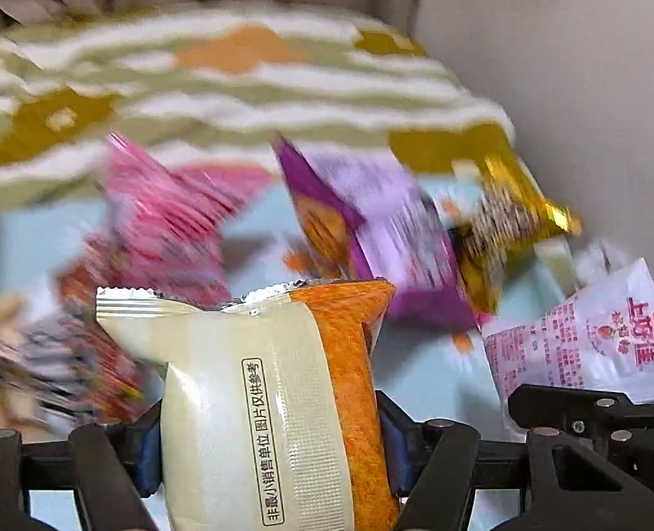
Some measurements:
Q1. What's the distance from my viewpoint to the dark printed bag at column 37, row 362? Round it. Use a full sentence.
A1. The distance from the camera to the dark printed bag at column 37, row 362 is 0.17 m.

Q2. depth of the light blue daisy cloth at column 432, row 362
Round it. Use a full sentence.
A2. Looking through the camera, the light blue daisy cloth at column 432, row 362 is about 0.29 m away.

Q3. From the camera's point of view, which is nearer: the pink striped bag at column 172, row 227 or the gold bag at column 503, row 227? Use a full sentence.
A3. Out of the pink striped bag at column 172, row 227 and the gold bag at column 503, row 227, closest to the camera is the pink striped bag.

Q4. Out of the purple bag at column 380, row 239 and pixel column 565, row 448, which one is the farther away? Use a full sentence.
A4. Comparing how far the purple bag at column 380, row 239 and pixel column 565, row 448 are from the camera, the farther is the purple bag at column 380, row 239.

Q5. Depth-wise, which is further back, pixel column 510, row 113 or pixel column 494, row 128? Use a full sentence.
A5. Out of pixel column 510, row 113 and pixel column 494, row 128, the one further from the camera is pixel column 510, row 113.

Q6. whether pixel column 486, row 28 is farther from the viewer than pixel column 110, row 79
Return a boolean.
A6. true

